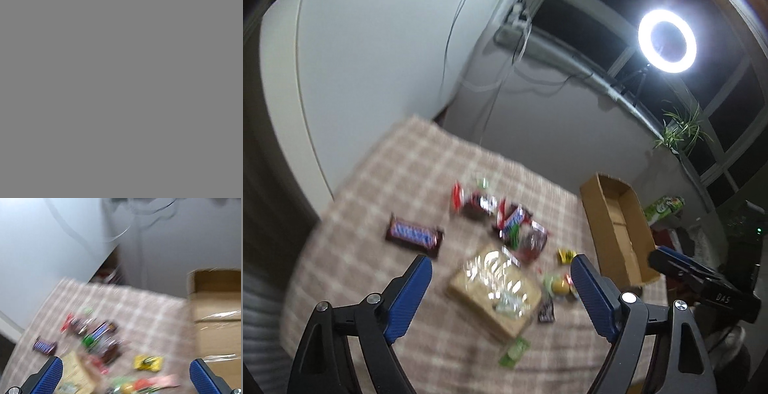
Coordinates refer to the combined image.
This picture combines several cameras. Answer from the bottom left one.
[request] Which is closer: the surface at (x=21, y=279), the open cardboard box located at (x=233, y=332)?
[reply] the open cardboard box located at (x=233, y=332)
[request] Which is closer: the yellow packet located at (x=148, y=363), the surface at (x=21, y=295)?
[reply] the yellow packet located at (x=148, y=363)
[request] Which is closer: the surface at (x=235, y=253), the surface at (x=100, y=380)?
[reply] the surface at (x=100, y=380)
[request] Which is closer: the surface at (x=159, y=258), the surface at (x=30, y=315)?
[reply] the surface at (x=30, y=315)
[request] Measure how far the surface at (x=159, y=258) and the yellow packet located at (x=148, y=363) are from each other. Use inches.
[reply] 24.2 inches
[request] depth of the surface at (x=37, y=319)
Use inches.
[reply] 16.4 inches
